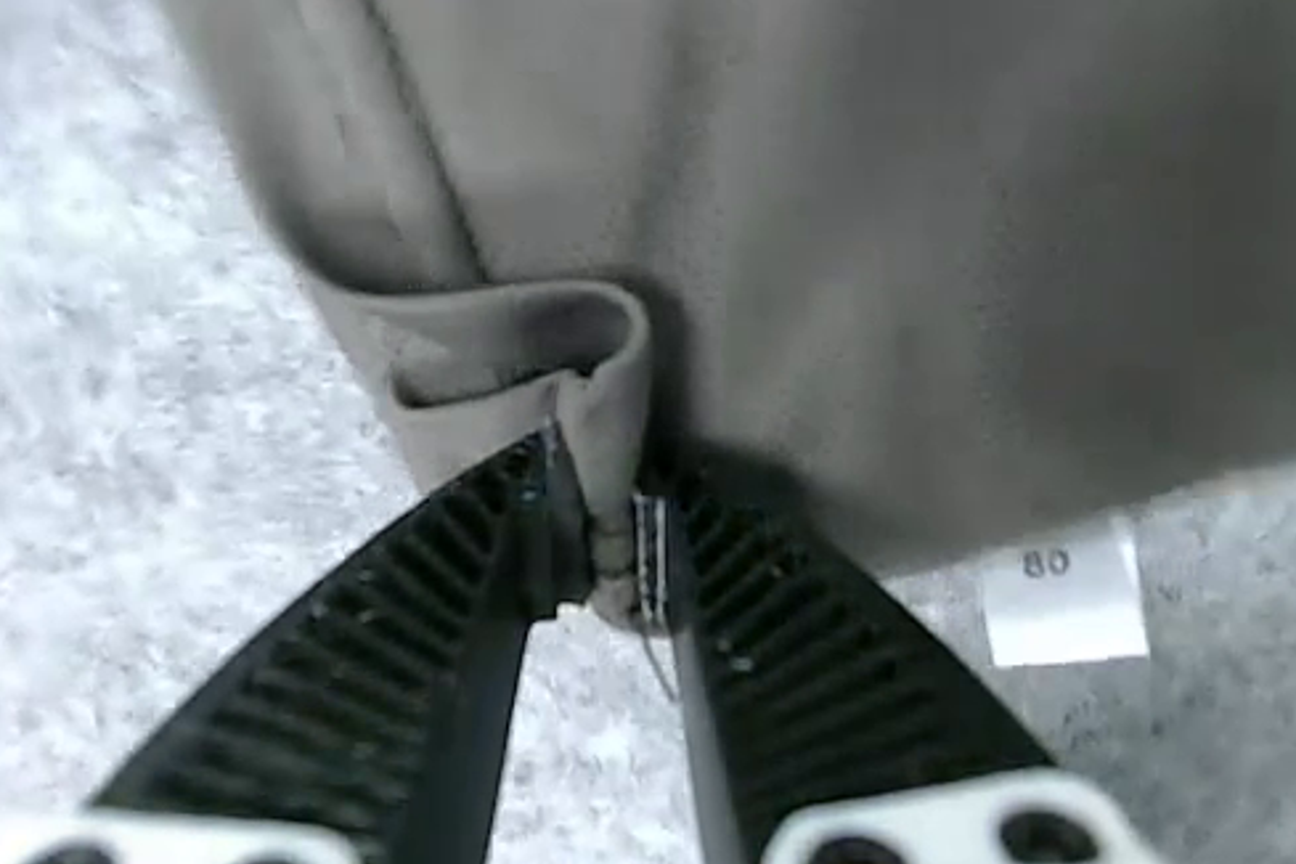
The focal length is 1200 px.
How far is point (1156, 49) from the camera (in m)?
0.121
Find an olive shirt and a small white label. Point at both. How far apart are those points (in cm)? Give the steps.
Olive shirt: at (897, 46), depth: about 12.0 cm
Small white label: at (1061, 592), depth: about 16.2 cm
Gap in the image plane: about 7.2 cm
Depth gap = 16.2 - 12.0 = 4.2 cm
Distance = sqrt(gap in the image plane^2 + depth gap^2) = sqrt(7.2^2 + 4.2^2) = 8.3 cm
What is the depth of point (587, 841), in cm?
18.3
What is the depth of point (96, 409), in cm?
14.7
